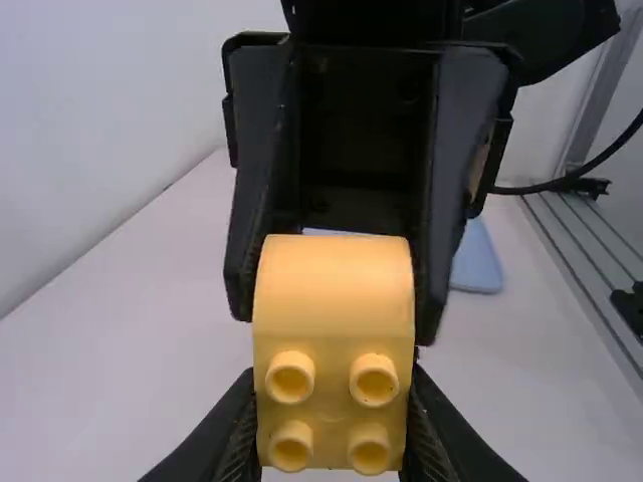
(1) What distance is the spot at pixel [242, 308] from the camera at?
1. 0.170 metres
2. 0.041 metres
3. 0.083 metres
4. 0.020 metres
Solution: 3
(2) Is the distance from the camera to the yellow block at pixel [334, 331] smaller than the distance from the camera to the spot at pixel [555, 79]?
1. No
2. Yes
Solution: 2
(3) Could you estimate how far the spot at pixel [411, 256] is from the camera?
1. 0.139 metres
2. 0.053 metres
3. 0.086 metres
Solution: 3
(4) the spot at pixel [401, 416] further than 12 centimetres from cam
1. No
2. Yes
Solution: 1
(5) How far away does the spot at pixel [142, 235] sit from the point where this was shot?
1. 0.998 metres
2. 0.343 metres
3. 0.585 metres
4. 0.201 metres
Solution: 3
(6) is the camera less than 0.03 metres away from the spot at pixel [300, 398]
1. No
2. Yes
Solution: 1
